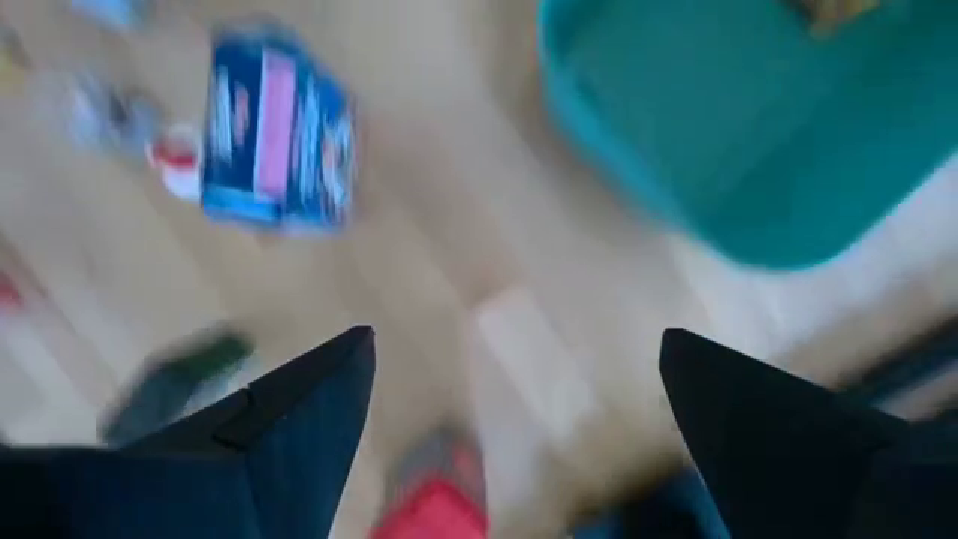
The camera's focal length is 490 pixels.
Query: Check the wrist cam and decide if the hand goes up or down to aim at the teal bin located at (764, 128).
[1] up
[2] down
Result: 1
Query: you need to point at the blue cereal box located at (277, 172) - up or down in your camera picture?
[1] up
[2] down
Result: 1
Query: How far should the end effector advance along its axis to be level with the teal bin?
[1] 13.2 cm
[2] 23.9 cm
Result: 2
Query: Tell me the sideways offset of the blue cereal box relative to the end effector.
[1] left: 9.4 cm
[2] right: 9.4 cm
Result: 1
Query: If the gripper were to line up with the teal bin, would it shift left or right?
[1] left
[2] right
Result: 2
Query: In the direction the gripper is pointing, how far off is the blue cereal box?
[1] 6.3 cm
[2] 10.7 cm
Result: 2
